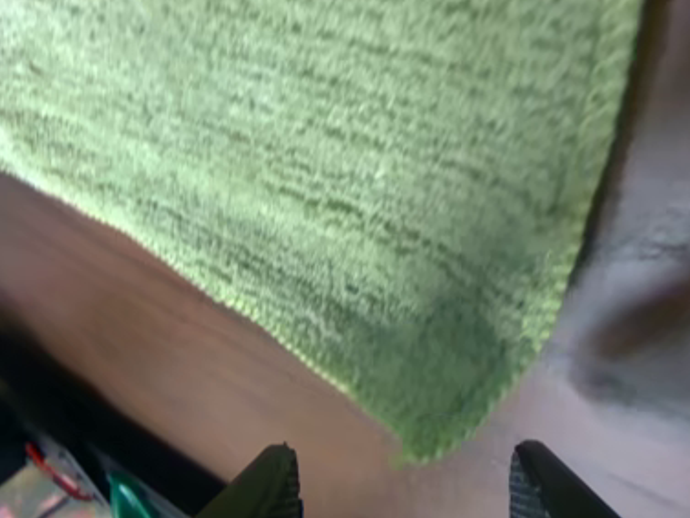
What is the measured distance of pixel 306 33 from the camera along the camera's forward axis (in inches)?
3.53

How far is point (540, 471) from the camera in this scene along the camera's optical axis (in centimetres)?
7.9

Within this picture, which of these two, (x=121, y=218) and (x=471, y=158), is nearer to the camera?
(x=471, y=158)

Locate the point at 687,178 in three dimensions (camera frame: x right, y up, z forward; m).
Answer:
(0.039, 0.009, 0.065)

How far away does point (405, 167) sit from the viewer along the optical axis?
91 mm

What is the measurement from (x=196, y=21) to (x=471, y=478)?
11.1cm

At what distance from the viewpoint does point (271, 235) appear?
0.12 meters

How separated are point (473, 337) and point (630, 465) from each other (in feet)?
0.12

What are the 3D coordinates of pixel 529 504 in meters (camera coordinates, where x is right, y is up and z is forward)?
(0.026, -0.034, 0.080)

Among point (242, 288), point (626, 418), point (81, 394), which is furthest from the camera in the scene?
point (81, 394)

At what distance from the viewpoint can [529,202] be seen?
8.0 centimetres

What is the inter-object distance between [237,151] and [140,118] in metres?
0.03

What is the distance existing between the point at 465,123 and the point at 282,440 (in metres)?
0.14

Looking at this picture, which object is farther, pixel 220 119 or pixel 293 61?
pixel 220 119

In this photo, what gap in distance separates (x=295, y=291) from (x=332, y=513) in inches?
4.55

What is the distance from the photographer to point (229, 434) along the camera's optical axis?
228mm

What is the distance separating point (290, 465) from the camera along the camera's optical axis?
0.290ft

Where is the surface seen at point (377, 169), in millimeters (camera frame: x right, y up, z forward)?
(6, 14, 95)

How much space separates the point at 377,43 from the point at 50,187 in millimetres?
128

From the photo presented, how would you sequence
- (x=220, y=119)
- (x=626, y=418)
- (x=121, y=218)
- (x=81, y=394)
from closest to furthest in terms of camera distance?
(x=626, y=418) → (x=220, y=119) → (x=121, y=218) → (x=81, y=394)

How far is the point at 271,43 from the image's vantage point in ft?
0.31

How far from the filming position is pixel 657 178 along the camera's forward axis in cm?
6.7

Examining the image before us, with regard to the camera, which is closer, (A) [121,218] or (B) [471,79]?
(B) [471,79]
